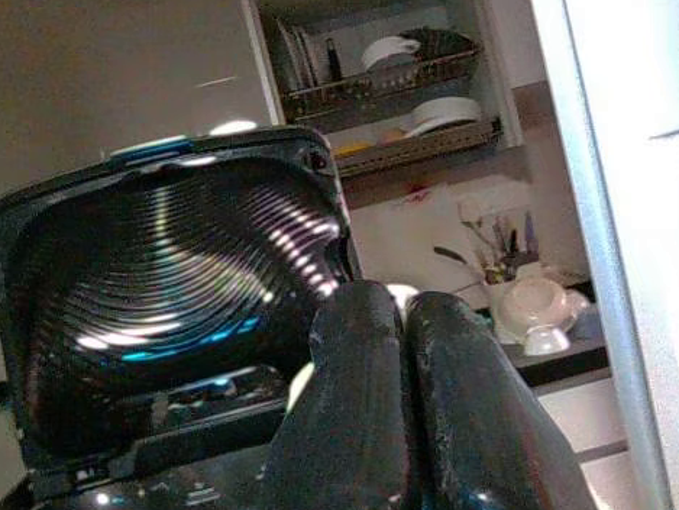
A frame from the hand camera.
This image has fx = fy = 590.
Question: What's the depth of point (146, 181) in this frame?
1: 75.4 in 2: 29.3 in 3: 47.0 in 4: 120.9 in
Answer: 2: 29.3 in

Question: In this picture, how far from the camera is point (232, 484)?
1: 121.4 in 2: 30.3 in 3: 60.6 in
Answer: 2: 30.3 in

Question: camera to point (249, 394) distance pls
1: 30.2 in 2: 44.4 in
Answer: 1: 30.2 in

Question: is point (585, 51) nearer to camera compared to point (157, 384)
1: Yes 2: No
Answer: 1: Yes

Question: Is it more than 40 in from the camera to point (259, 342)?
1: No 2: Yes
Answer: 1: No

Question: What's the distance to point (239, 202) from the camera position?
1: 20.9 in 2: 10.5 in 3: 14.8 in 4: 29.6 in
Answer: 4: 29.6 in

